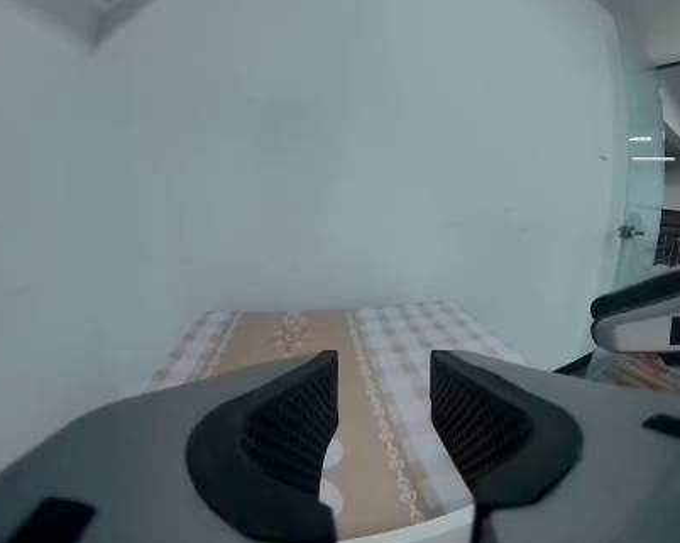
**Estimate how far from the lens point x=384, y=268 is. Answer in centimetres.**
84.8 cm

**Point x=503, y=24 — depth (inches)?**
24.2 in

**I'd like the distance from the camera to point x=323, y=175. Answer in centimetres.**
73.8 cm

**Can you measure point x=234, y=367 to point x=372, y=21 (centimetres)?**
105.4 cm

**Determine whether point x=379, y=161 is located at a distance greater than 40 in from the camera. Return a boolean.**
False

